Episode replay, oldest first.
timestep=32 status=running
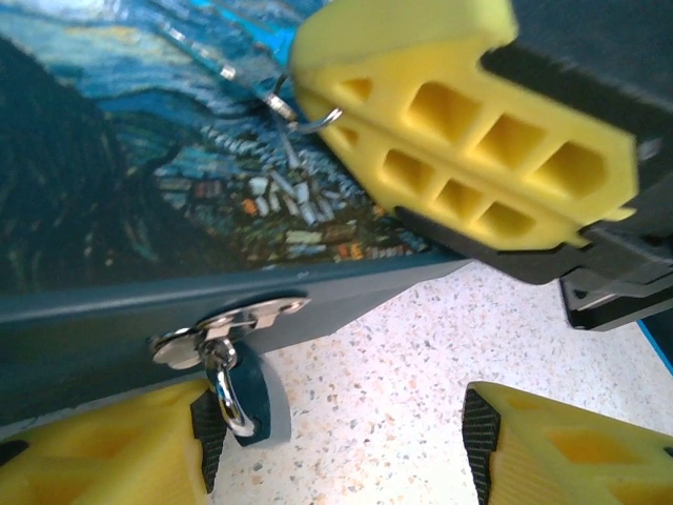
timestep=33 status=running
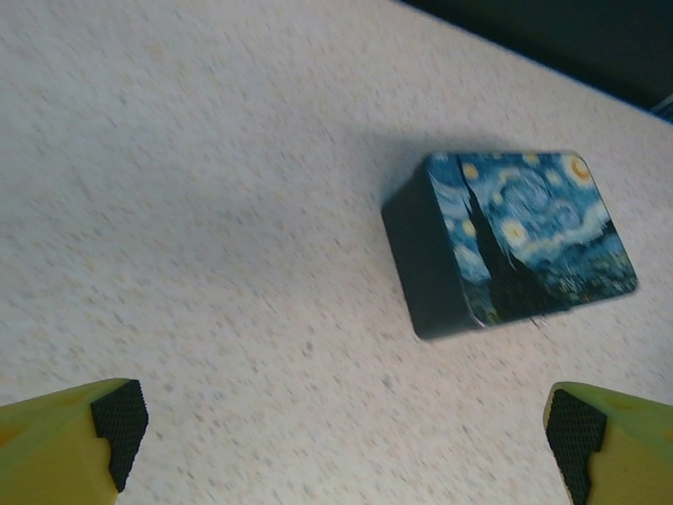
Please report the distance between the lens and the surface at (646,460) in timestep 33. 6.4 centimetres
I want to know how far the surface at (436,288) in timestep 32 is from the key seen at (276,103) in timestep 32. 17.5 centimetres
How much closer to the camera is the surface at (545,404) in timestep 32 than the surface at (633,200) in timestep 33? 41.4 centimetres
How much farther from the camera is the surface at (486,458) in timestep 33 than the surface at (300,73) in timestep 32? 23.1 centimetres
